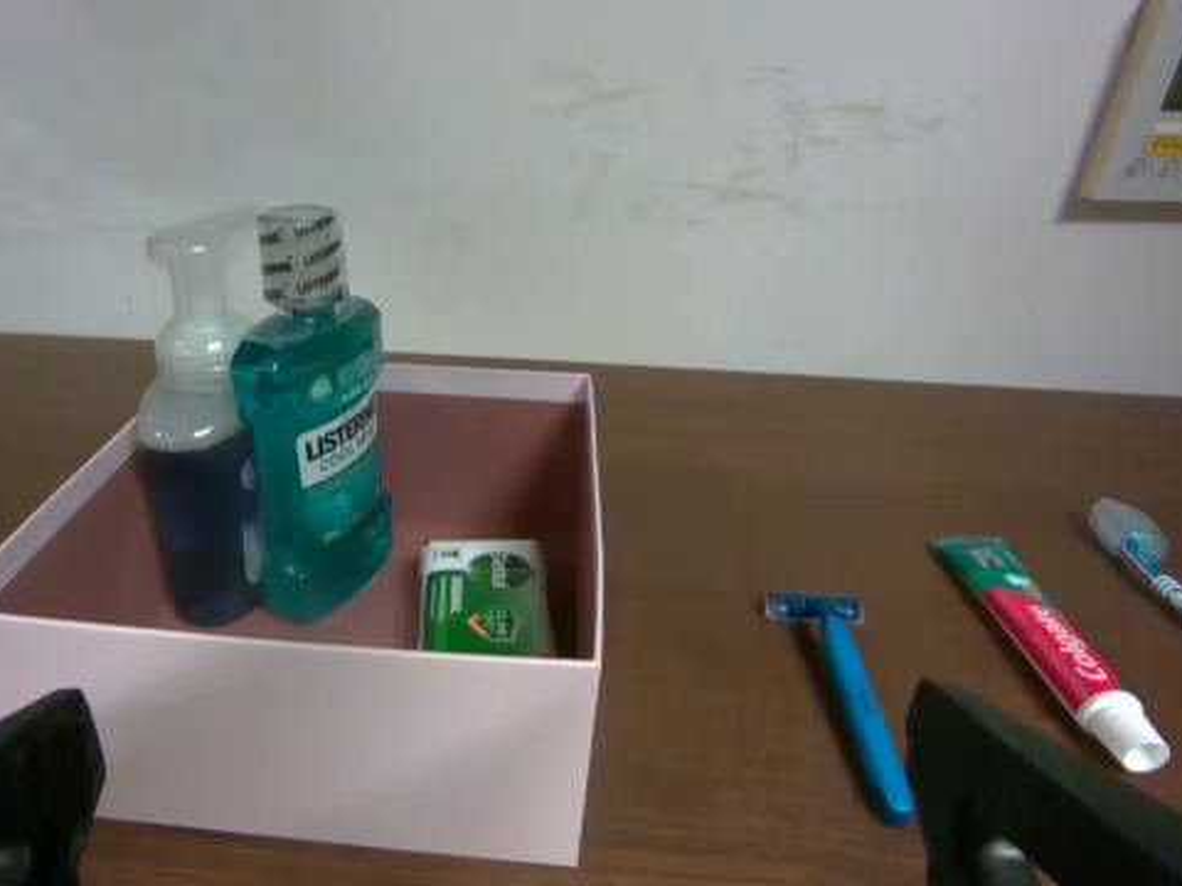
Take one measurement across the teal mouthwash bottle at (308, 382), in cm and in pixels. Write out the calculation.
True size ≈ 17.4 cm
Opposite edges: (299, 208), (320, 616)
Size in pixels = √((320 − 299)² + (616 − 208)²) = 409 px
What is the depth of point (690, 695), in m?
0.328
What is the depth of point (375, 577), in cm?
38.8
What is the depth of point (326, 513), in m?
0.338
